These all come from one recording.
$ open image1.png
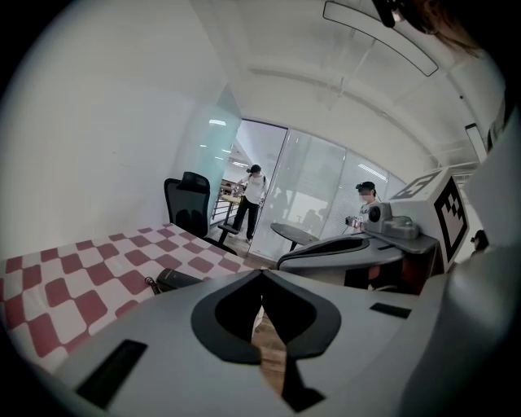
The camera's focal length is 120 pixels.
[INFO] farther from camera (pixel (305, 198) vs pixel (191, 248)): pixel (305, 198)
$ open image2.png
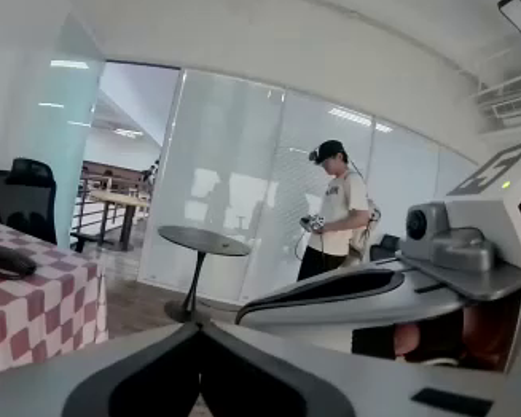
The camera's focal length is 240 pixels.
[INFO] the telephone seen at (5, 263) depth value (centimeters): 42
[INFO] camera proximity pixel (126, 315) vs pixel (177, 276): pixel (126, 315)
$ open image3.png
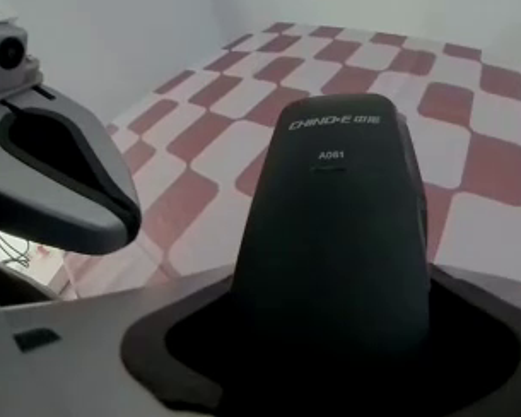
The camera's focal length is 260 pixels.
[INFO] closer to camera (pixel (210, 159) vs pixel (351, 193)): pixel (351, 193)
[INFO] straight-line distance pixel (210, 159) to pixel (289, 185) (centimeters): 22
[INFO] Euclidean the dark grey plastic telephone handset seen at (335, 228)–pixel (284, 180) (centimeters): 3
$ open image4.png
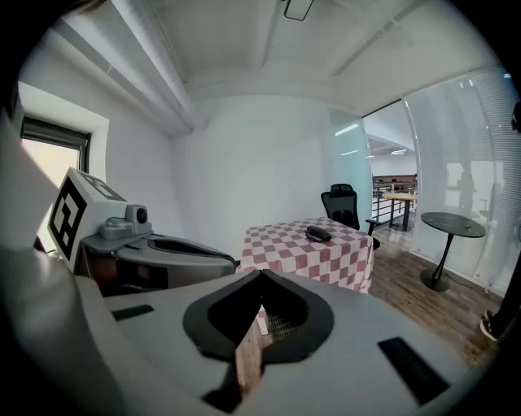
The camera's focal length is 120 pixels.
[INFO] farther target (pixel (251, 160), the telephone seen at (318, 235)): pixel (251, 160)
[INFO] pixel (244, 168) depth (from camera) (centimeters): 157
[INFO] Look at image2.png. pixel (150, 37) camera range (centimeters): 209
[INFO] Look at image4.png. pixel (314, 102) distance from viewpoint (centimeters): 151
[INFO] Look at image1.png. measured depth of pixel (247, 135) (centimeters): 232
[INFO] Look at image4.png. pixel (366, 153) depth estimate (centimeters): 176
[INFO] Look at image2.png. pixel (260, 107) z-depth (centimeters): 246
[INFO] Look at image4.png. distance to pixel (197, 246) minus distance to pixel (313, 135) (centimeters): -149
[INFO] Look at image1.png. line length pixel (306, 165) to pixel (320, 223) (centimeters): 105
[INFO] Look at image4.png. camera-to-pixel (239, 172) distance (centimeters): 156
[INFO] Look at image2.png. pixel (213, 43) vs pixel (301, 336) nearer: pixel (301, 336)
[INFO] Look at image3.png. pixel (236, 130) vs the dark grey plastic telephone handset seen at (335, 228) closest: dark grey plastic telephone handset seen at (335, 228)
